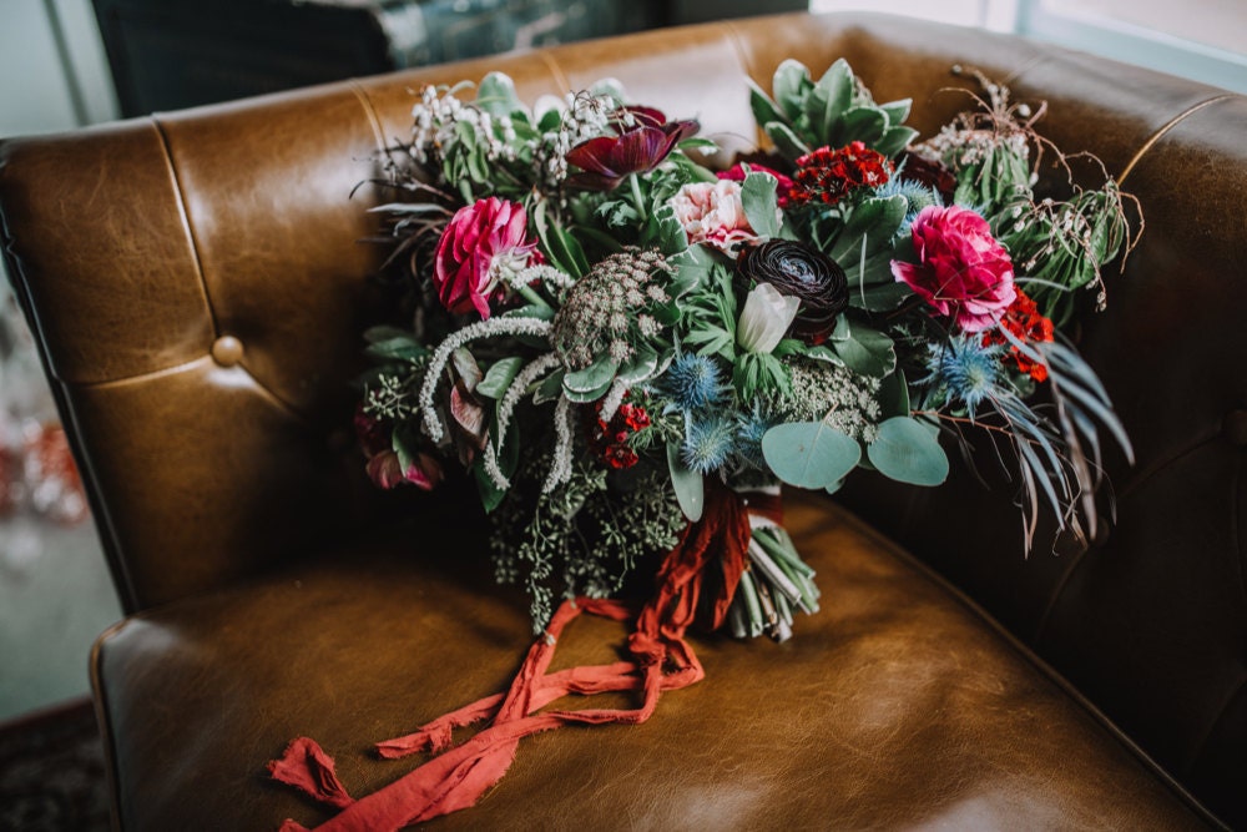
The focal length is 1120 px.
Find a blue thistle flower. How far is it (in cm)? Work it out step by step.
Pixel: (965, 369)
Opposite edges: (930, 354), (998, 384)
Size in the image = √((998 − 930)² + (384 − 354)²) = 74 px
Real size ≈ 3.9 cm
Depth = focal length × real size / size in the image = 1120 × 3.9 / 74 = 59.0 cm
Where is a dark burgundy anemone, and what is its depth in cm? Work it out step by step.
Pixel: (627, 147)
Opposite edges: (569, 178), (691, 120)
Size in the image = √((691 − 569)² + (178 − 120)²) = 135 px
Real size ≈ 7.3 cm
Depth = focal length × real size / size in the image = 1120 × 7.3 / 135 = 60.6 cm
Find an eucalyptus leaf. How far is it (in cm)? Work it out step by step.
Pixel: (809, 453)
Opposite edges: (762, 448), (859, 459)
Size in the image = √((859 − 762)² + (459 − 448)²) = 98 px
Real size ≈ 5.0 cm
Depth = focal length × real size / size in the image = 1120 × 5.0 / 98 = 57.1 cm
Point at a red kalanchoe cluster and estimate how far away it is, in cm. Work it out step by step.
Pixel: (837, 174)
Opposite edges: (788, 191), (889, 161)
Size in the image = √((889 − 788)² + (191 − 161)²) = 105 px
Real size ≈ 5.8 cm
Depth = focal length × real size / size in the image = 1120 × 5.8 / 105 = 61.9 cm
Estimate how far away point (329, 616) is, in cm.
69.7
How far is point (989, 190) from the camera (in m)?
0.647
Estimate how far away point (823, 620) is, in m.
0.689
